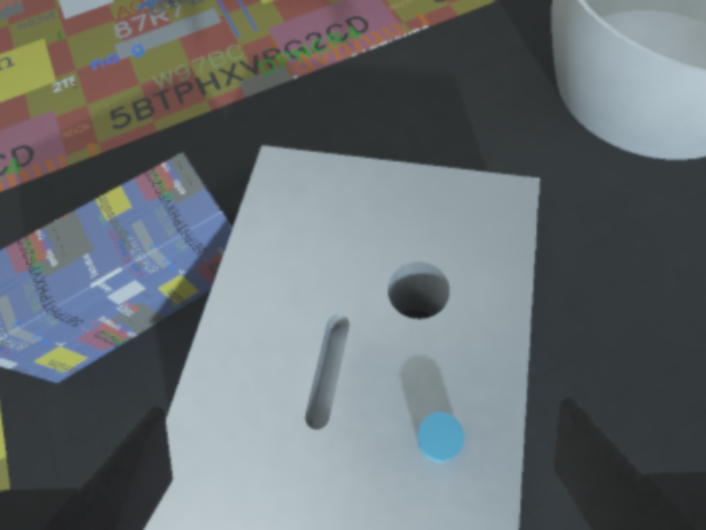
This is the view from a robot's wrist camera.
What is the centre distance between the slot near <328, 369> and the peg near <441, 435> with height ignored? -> roughly 2.1 inches
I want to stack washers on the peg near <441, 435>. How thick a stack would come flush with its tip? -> roughly 0.5 inches
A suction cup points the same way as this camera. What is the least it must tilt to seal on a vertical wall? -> roughly 64°
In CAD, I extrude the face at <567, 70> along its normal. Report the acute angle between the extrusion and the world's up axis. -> roughly 72°
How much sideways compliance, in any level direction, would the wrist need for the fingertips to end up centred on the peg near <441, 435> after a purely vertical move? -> roughly 0.9 inches
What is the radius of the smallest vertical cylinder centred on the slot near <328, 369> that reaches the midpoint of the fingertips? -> roughly 1.6 inches
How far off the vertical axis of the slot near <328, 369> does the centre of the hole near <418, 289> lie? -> roughly 2.1 inches
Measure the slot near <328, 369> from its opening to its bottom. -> roughly 0.7 inches
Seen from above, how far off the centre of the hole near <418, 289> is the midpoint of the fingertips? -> roughly 2.8 inches
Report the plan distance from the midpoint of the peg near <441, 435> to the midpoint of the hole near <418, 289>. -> roughly 2.5 inches
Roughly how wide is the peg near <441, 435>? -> roughly 0.7 inches
